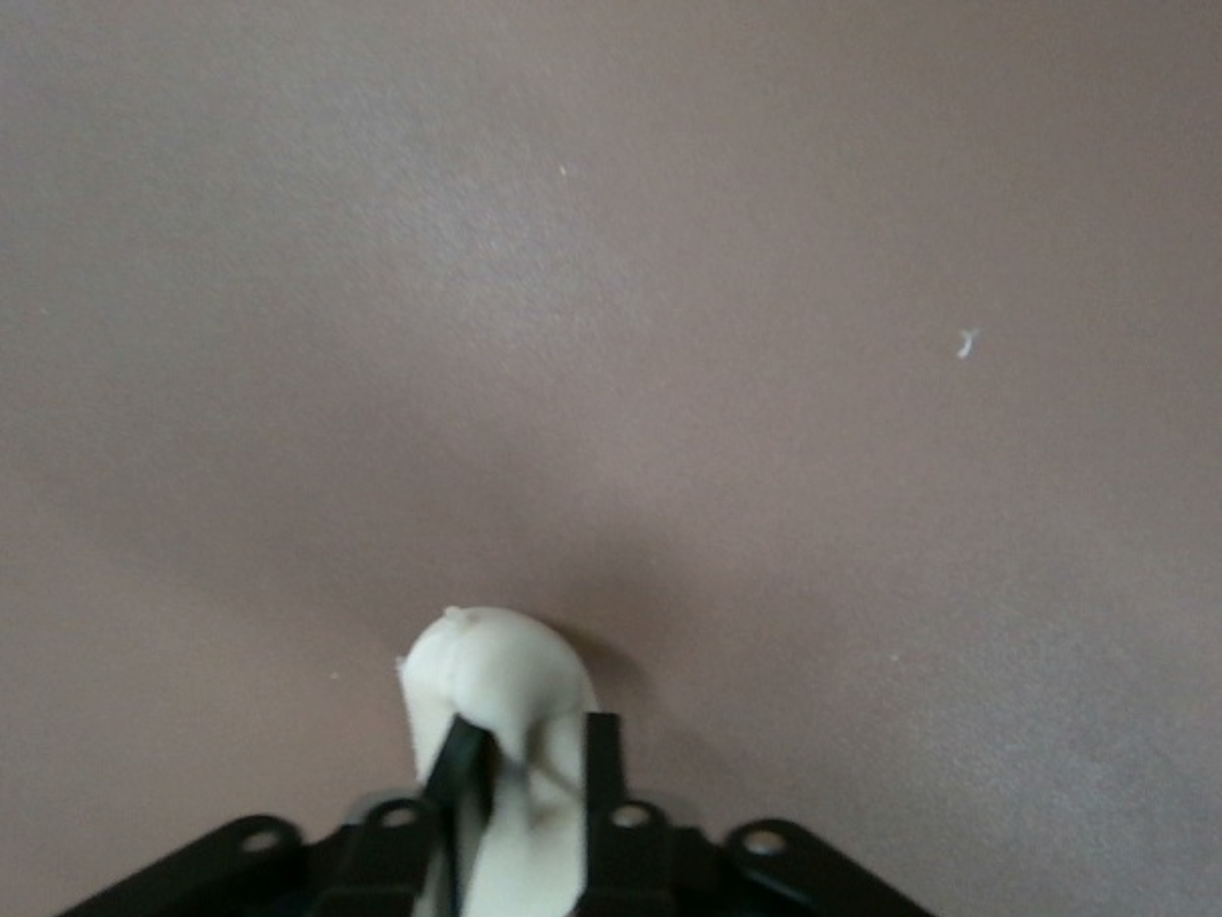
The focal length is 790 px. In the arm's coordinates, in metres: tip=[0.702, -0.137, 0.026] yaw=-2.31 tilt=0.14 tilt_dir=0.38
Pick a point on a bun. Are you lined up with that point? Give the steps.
Bun: at (499, 697)
Spot straight below the gripper: (532, 789)
Error right in the image: about -0.004 m
Error up in the image: about 0.024 m
Image right, in the arm's axes = (cos(yaw), sin(yaw)) = (cos(-2.31), sin(-2.31)) = (-0.674, -0.739)
Image up, in the arm's axes = (-sin(yaw), cos(yaw)) = (0.739, -0.674)
Move = error right * image right + error up * image up = -0.004 * (-0.674, -0.739) + 0.024 * (0.739, -0.674) = (0.020, -0.013) m
Target = tip + move = (0.702, -0.137) + (0.020, -0.013) = (0.722, -0.150) m
Distance to move = sqrt(0.020^2 + (-0.013)^2) = 0.024 m
Lined up (within 0.02 m)? 0.024 >= 0.02, so no
